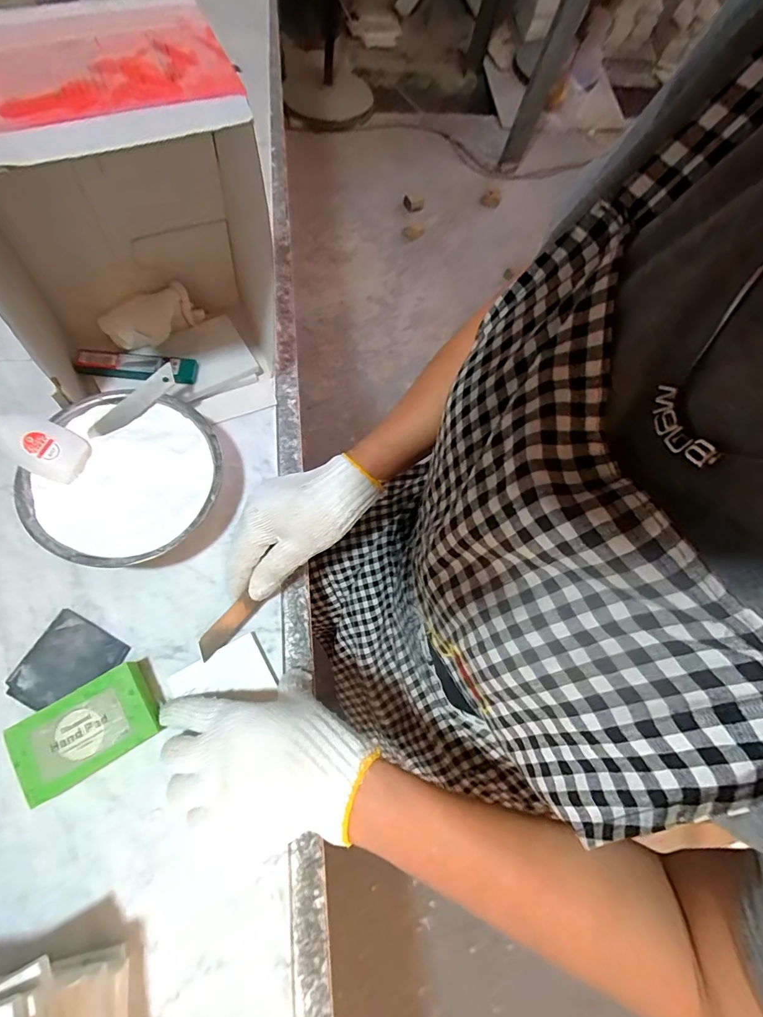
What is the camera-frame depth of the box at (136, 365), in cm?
43.8
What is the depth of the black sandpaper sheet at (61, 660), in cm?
36.3
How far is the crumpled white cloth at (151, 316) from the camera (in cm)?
44.6
